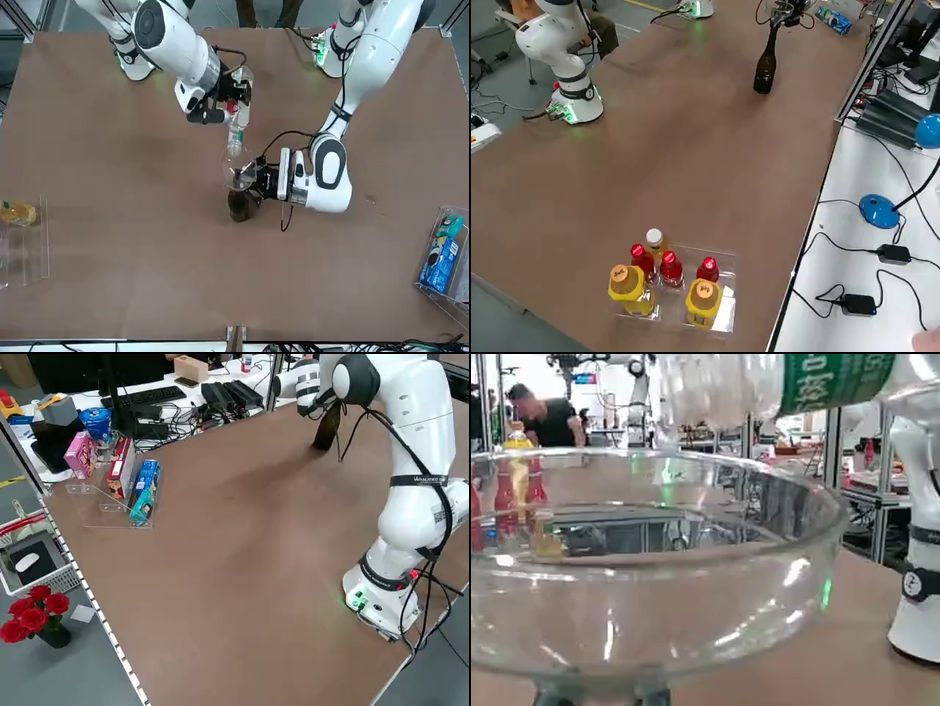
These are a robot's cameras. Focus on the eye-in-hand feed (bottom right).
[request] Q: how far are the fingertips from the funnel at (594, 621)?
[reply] 0.069 m.
